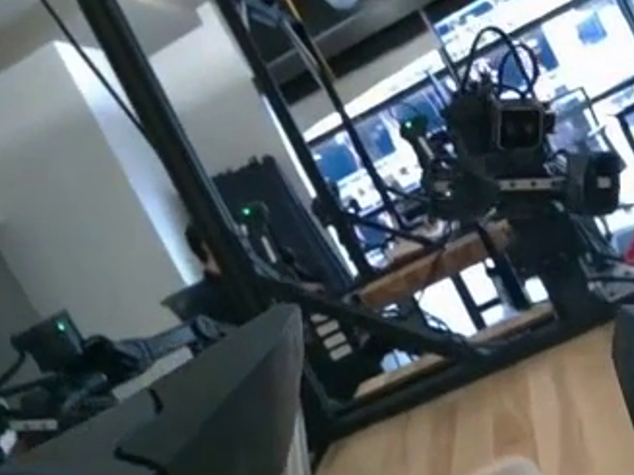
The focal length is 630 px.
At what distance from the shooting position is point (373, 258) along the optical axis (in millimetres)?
1968

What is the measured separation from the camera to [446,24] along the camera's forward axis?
421.9 centimetres

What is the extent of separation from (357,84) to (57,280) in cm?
230.1

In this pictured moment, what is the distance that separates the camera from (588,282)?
0.702 meters

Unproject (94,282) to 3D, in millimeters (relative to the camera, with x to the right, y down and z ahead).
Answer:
(-1306, 265, 4022)

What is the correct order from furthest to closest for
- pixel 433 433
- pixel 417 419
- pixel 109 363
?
pixel 109 363 > pixel 417 419 > pixel 433 433

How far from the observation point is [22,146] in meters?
4.043

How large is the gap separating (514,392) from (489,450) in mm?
108

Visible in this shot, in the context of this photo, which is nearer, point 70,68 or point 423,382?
point 423,382

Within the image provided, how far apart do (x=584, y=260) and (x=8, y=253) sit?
4.054 m

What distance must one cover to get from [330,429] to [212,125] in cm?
355.0

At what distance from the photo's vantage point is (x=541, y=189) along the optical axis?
582mm

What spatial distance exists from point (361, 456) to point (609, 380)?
0.296 meters

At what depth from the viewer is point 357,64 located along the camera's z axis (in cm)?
443.4

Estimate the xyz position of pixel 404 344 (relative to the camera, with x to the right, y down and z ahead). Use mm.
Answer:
(113, 135, 797)

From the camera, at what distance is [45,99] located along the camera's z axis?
3977mm

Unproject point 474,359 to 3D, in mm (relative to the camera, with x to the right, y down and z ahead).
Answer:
(194, 150, 758)

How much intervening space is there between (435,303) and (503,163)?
46.89 inches

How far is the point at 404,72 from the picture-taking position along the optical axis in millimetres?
4341

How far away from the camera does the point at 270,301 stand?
32.71 inches

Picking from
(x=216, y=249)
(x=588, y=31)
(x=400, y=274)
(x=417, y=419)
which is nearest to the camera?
(x=417, y=419)

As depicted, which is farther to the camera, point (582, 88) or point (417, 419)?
point (582, 88)

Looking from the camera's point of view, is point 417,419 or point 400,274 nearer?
point 417,419
